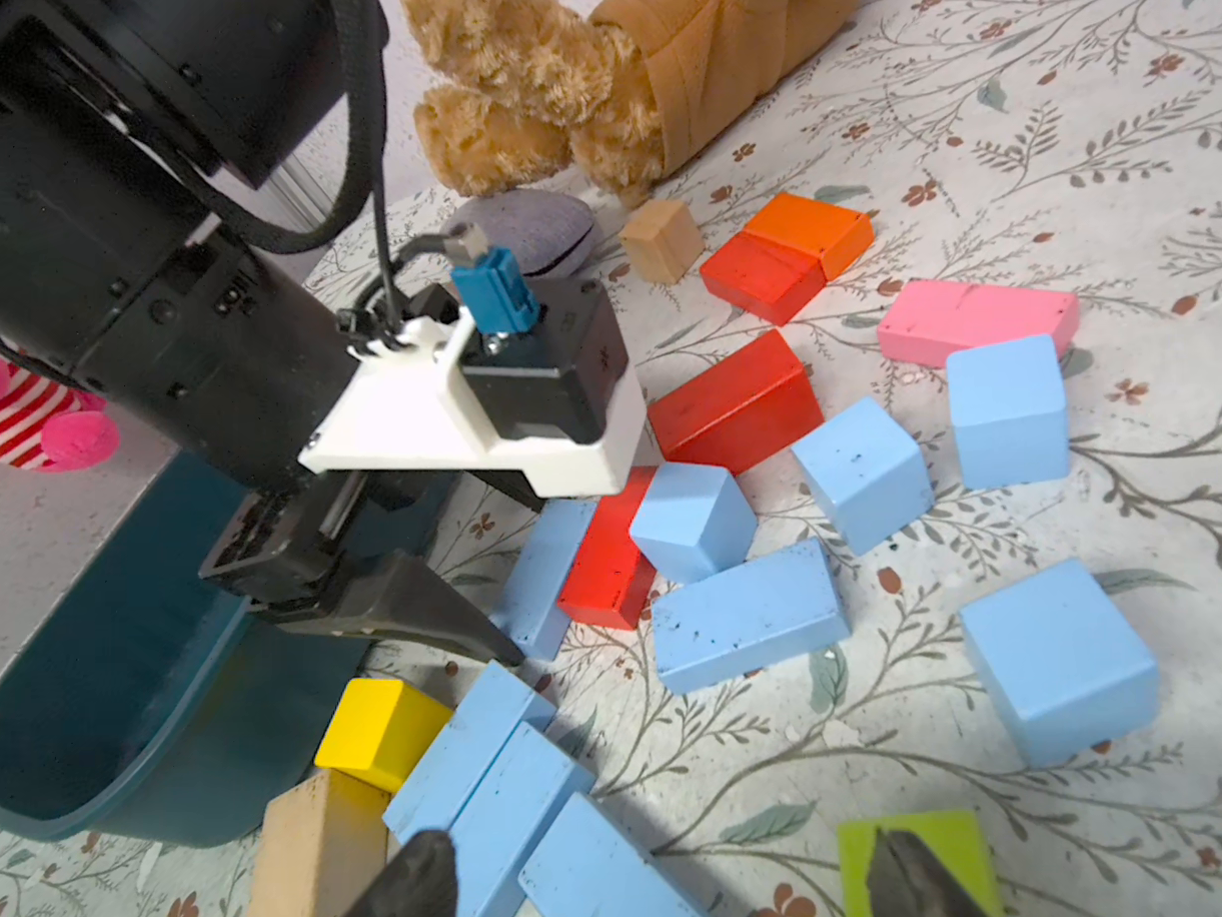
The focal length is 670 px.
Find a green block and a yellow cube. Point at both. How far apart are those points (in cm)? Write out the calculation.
Green block: pixel (962, 846), depth ≈ 13.8 cm
Yellow cube: pixel (387, 721), depth ≈ 23.3 cm
Difference across the image ≈ 15.8 cm
Depth difference = 23.3 − 13.8 = 9.5 cm
Total distance = √(difference across the image² + depth difference²) = √(15.8² + 9.5²) = 18.4 cm
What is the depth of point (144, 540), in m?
0.36
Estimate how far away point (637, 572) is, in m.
0.24
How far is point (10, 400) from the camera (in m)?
0.48
